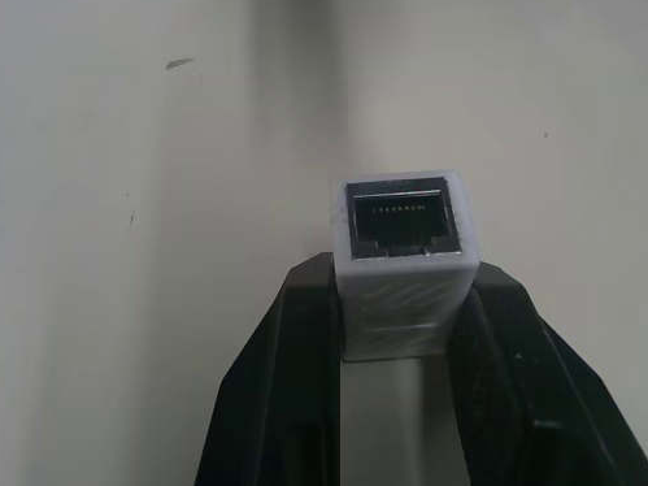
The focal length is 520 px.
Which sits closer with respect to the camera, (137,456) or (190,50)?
(137,456)

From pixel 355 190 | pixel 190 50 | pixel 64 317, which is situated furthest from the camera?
pixel 190 50

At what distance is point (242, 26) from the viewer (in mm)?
142

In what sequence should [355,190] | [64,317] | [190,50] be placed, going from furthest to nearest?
[190,50] > [64,317] > [355,190]

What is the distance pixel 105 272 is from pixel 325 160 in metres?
0.053

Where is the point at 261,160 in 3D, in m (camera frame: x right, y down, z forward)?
(-0.014, -0.019, 0.120)

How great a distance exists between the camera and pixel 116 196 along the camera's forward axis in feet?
0.380

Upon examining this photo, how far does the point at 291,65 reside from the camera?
135 mm

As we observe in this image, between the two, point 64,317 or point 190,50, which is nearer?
point 64,317

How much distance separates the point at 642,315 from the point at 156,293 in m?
0.097

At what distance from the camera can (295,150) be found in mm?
121

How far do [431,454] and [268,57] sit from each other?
0.341ft

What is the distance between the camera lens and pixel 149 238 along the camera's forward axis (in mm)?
110

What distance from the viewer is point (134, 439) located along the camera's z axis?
9.3 centimetres

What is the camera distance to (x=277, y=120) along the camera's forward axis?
0.126m

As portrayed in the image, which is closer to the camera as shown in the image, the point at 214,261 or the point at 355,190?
the point at 355,190

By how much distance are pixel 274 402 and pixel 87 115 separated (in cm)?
9.7

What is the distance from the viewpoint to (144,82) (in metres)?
0.133

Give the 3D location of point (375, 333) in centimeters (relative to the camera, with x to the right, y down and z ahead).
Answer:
(0.9, 1.5, 8.7)

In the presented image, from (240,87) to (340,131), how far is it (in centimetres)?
3.0

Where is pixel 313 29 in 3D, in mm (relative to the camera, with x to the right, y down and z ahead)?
(-3, -60, 140)

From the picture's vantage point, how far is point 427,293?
7.8cm
